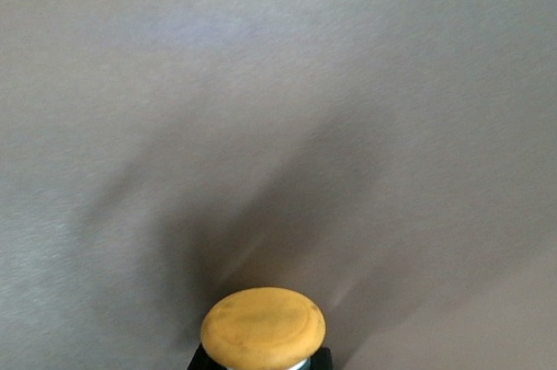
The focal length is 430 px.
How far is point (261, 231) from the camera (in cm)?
14.4
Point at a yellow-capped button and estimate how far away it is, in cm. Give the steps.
Pixel: (260, 331)
Edges: (205, 350), (320, 311)
Size in the image = √((320 − 205)² + (350 − 311)²) = 121 px
Physical size ≈ 3.8 cm
Depth = focal length × physical size / size in the image = 430 × 3.8 / 121 = 13.5 cm
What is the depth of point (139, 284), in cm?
14.5
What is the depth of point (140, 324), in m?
0.150
